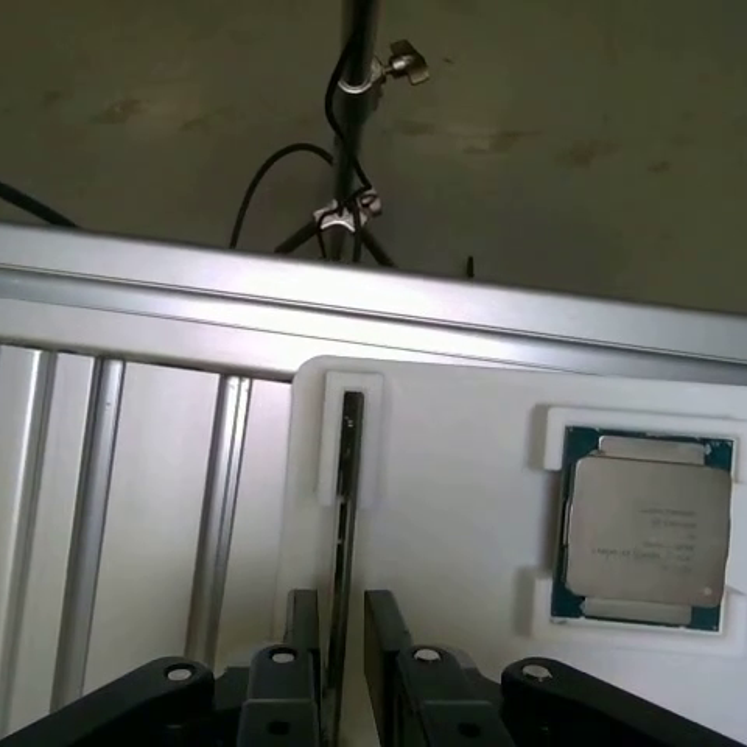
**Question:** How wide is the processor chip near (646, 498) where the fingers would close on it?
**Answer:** My estimate is 1.7 inches.

